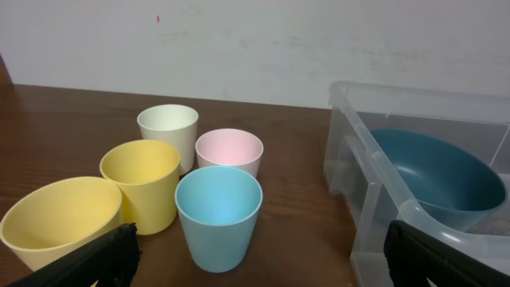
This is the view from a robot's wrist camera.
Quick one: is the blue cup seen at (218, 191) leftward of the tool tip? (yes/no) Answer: Yes.
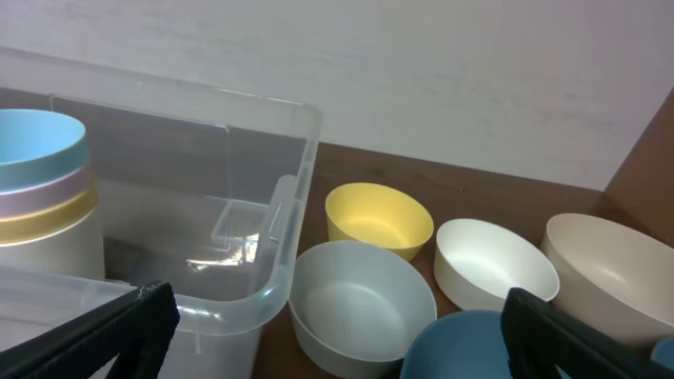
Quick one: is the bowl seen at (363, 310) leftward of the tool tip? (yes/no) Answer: No.
